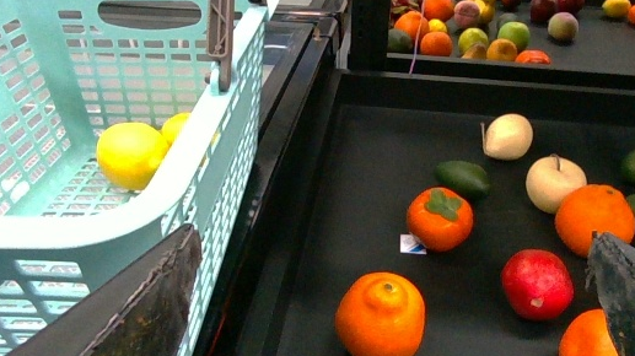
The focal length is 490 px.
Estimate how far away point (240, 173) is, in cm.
43.2
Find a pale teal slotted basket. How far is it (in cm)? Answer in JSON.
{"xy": [32, 104], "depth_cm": 48.3}
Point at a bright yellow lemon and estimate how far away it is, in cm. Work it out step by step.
Location: (132, 155)
Opposite edges: (111, 181), (145, 123)
Span in the image = sqrt((145 - 111)^2 + (181 - 123)^2) = 67 px
Physical span: about 6.4 cm
Depth = focal length * physical span / span in the image = 490 * 6.4 / 67 = 46.8 cm
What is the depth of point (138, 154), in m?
0.460
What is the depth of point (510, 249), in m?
0.653
